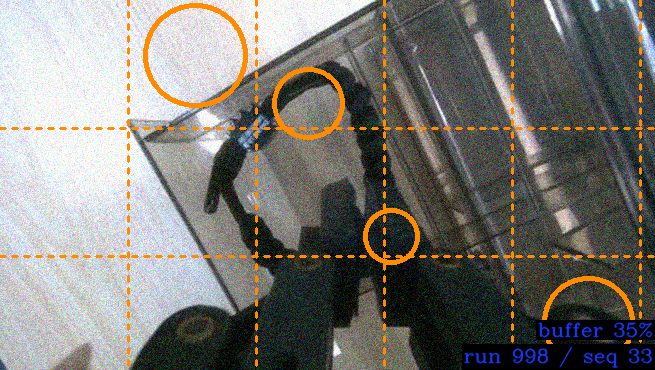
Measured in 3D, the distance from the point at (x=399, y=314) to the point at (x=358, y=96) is 5.5cm.
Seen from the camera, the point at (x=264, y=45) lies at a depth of 14.6cm.
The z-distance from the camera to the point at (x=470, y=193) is 15.3cm.
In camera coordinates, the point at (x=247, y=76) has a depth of 14.5cm.
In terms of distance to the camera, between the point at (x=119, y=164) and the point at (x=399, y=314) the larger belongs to the point at (x=119, y=164).
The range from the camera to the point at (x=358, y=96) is 8.9cm.
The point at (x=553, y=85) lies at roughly 14.8cm from the camera.
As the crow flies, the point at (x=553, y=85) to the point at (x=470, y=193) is 6.0cm.
